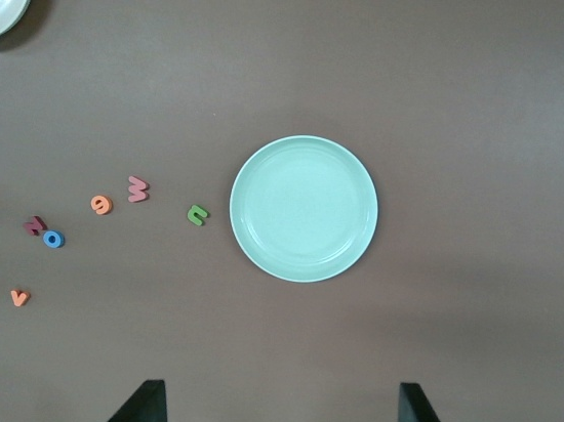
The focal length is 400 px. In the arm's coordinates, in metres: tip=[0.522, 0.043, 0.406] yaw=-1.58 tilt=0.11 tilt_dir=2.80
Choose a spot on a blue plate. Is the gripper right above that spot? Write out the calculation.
Blue plate: pixel (304, 204)
Where the gripper would land: (311, 228)
Gap right in the picture ≈ -0.010 m
Gap up in the picture ≈ 0.034 m
Picture right, in the arm's axes = (cos(yaw), sin(yaw)) = (cos(-1.58), sin(-1.58)) = (-0.009, -1.000)
Picture up, in the arm's axes = (-sin(yaw), cos(yaw)) = (1.000, -0.009)
Move = gap right × picture right + gap up × picture up = -0.010 × (-0.009, -1.000) + 0.034 × (1.000, -0.009) = (0.034, 0.010) m
Target = tip + move = (0.522, 0.043) + (0.034, 0.010) = (0.556, 0.053) m
Distance to move = √(0.034² + 0.010²) = 0.035 m
Lined up (within 0.02 m)? 0.035 ≥ 0.02, so no
